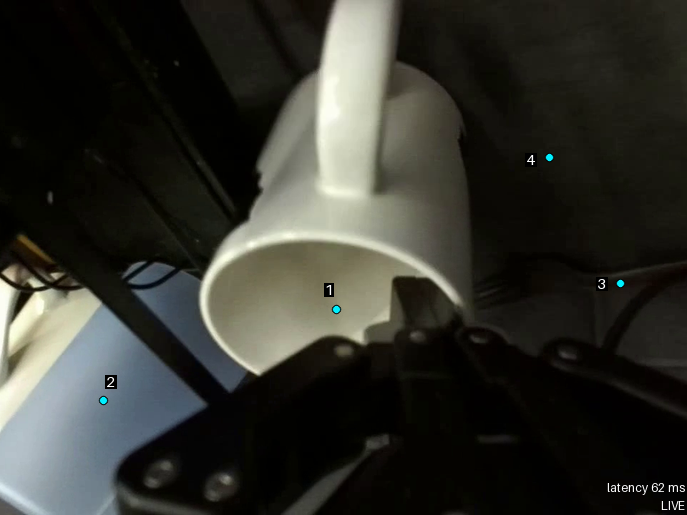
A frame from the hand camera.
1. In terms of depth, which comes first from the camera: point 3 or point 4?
point 4
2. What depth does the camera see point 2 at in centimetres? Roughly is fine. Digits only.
24
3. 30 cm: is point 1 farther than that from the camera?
No
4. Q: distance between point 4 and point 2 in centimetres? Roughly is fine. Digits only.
23
